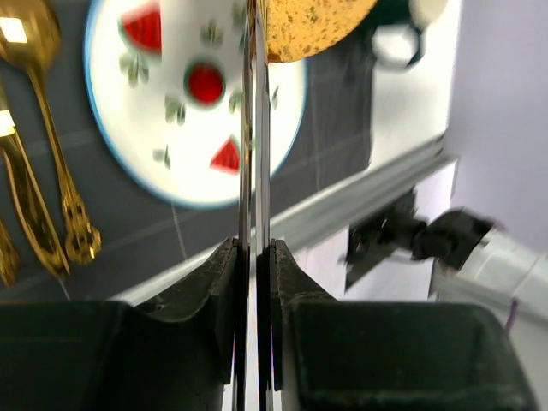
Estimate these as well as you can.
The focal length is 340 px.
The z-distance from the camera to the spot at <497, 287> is 44.5 cm.
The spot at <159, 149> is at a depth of 26.7 cm.
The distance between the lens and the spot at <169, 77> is 25.9 cm.
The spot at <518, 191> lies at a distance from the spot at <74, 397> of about 83.9 cm.
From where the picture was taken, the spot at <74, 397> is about 3.0 cm away.
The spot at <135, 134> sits 25.0 cm from the camera.
